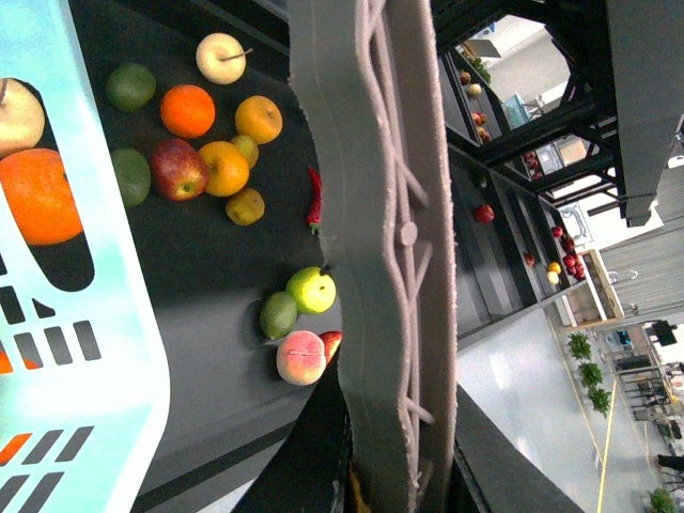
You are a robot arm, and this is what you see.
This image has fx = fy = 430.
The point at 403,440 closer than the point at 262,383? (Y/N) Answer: Y
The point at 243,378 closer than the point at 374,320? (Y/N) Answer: N
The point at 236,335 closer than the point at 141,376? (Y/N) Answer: N
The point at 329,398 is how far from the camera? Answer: I'd say 3.0 inches.
